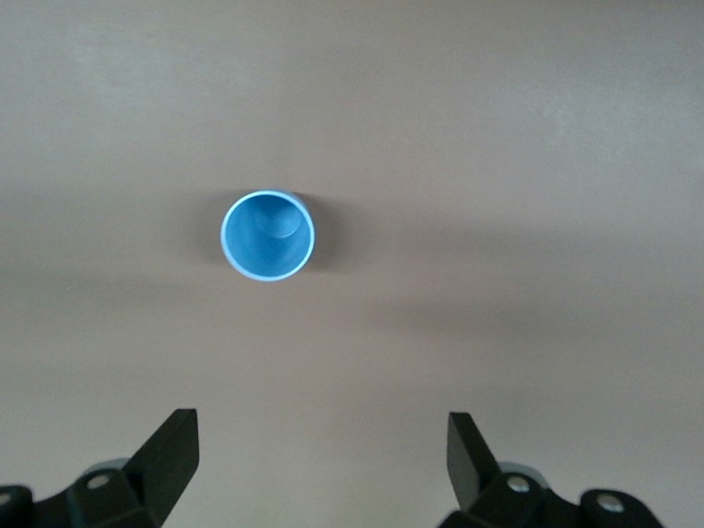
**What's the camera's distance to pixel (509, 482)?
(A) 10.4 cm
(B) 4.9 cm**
A

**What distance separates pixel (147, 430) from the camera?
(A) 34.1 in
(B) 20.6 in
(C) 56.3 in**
B

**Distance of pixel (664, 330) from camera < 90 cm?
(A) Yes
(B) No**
A

